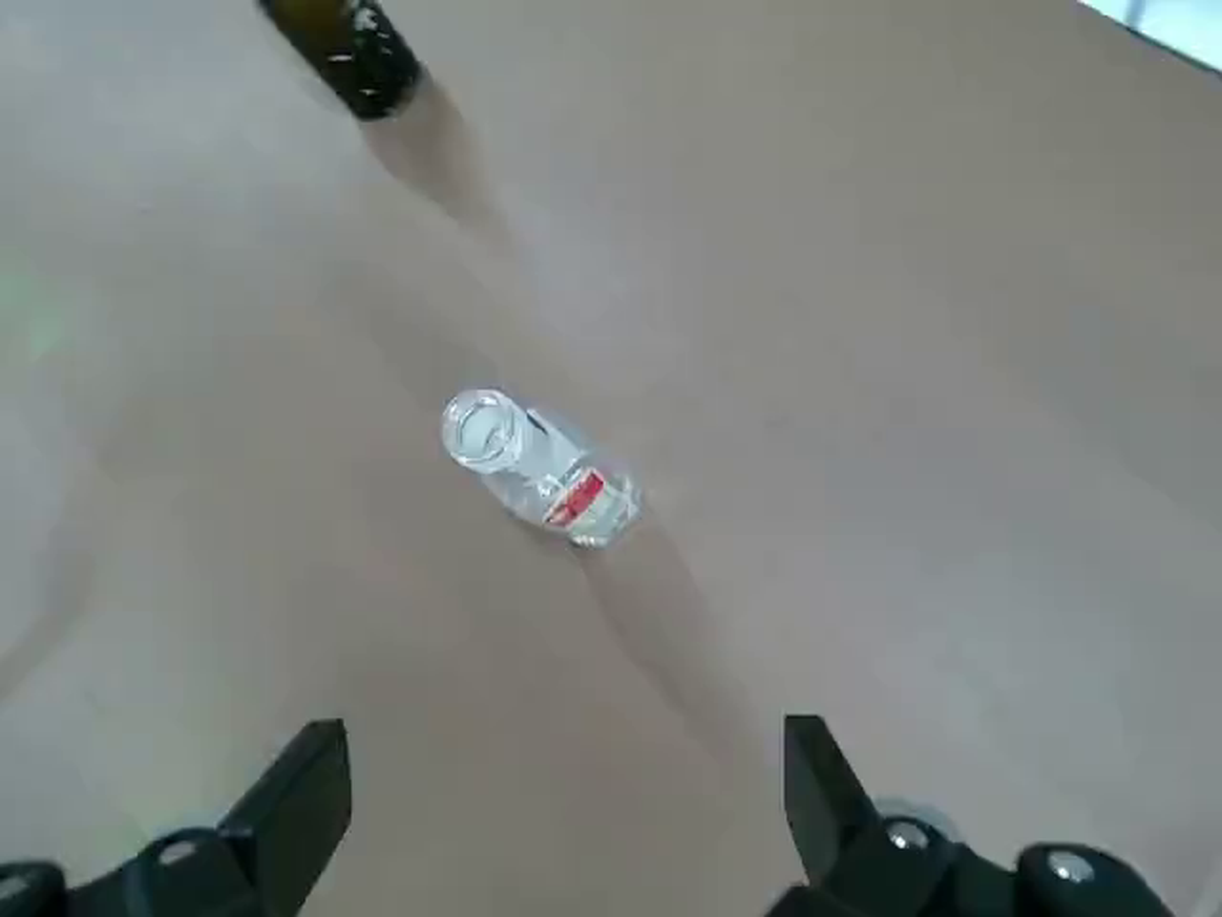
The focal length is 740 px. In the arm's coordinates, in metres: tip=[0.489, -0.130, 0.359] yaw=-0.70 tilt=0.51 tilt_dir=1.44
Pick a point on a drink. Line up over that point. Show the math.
Drink: pixel (548, 478)
Spot straight below the gripper: (761, 701)
Gap right in the picture ≈ -0.094 m
Gap up in the picture ≈ 0.121 m
Picture right, in the arm's axes = (cos(yaw), sin(yaw)) = (cos(-0.70), sin(-0.70)) = (0.765, -0.644)
Picture up, in the arm's axes = (-sin(yaw), cos(yaw)) = (0.644, 0.765)
Move = gap right × picture right + gap up × picture up = -0.094 × (0.765, -0.644) + 0.121 × (0.644, 0.765) = (0.006, 0.153) m
New position = tip + move = (0.489, -0.130) + (0.006, 0.153) = (0.495, 0.023) m
Length of the move = √(0.006² + 0.153²) = 0.153 m
Lined up before the move (within 0.02 m)? 0.153 ≥ 0.02, so no
